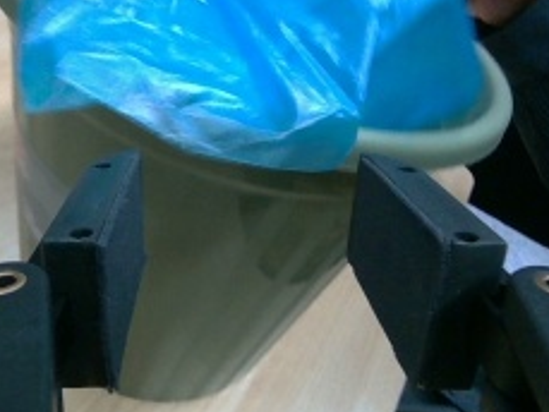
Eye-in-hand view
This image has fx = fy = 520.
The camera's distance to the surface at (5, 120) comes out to 38.4 centimetres.
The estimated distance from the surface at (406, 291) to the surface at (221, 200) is 8.6 centimetres.
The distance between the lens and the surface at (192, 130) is 13.3 centimetres.
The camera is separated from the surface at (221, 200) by 16.4 centimetres.
